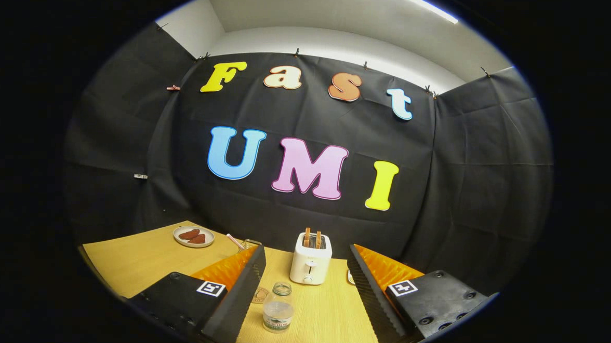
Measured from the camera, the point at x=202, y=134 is 33.9in away.
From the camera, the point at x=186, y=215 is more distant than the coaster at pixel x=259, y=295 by 19.3in.
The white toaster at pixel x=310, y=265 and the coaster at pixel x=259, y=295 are 7.4in apart.
